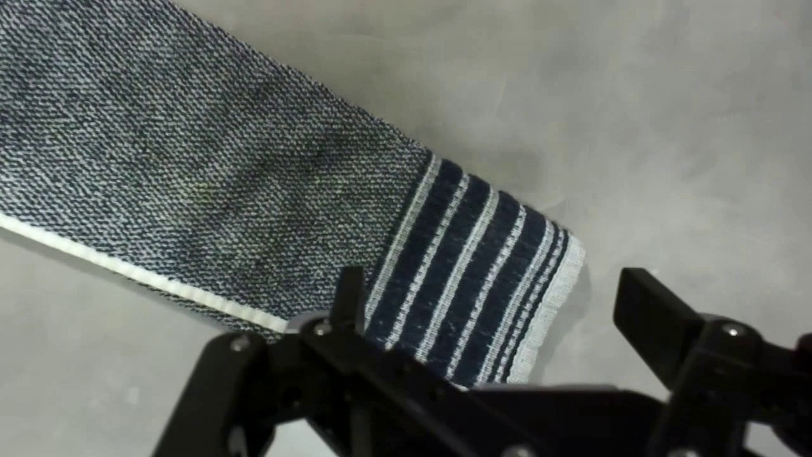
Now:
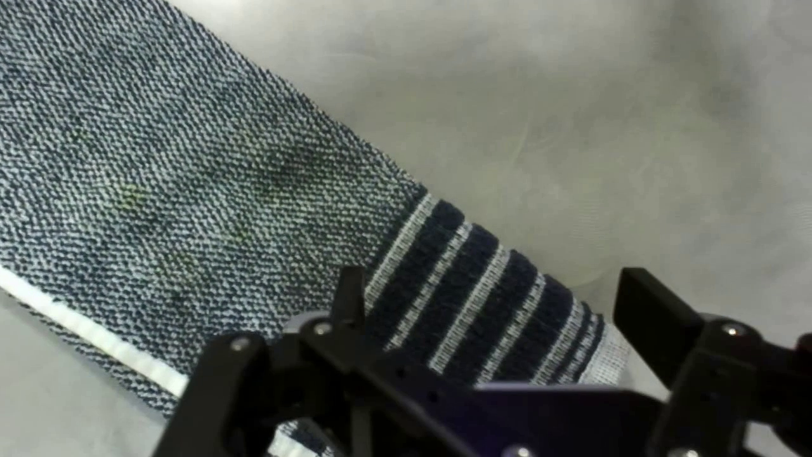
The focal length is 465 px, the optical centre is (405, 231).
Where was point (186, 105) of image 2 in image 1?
[228, 107]
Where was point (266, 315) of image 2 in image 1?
[327, 266]
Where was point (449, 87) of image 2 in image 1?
[437, 56]
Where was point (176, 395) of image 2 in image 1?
[276, 330]
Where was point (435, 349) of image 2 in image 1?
[451, 271]
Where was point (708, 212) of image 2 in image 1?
[645, 137]
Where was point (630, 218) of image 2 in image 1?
[586, 150]
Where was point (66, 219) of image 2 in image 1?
[158, 217]
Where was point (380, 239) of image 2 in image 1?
[402, 198]
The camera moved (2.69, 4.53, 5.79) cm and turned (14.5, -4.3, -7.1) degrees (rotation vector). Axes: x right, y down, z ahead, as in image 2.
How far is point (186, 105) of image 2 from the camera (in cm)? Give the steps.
Match in image 1: (228, 107)
Lens distortion: small
Without the rotation = (228, 107) rotated by (-14.5, 4.3, 7.1) degrees = (281, 211)
Shift in y = 211 - 105 = 106 px
Pixels from centre = 211 - 231 = -20 px
Depth = (focal length × move down - pixels from centre × move ahead) / shift = (465 × 4.53 - (-20) × 5.79) / 106 = (2106.45 - (-115.8)) / 106 = 2222.25 / 106 = 21.0 cm
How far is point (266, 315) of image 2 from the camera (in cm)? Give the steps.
Match in image 1: (327, 266)
Lens distortion: small
Without the rotation = (327, 266) rotated by (-14.5, 4.3, 7.1) degrees = (348, 380)
Shift in x = 348 - 266 = 82 px
Pixels from centre = 348 - 405 = -57 px
Depth = (focal length × move right - pixels from centre × move ahead) / shift = (465 × 2.69 - (-57) × 5.79) / 82 = (1250.85 - (-330.03)) / 82 = 1580.88 / 82 = 19.3 cm
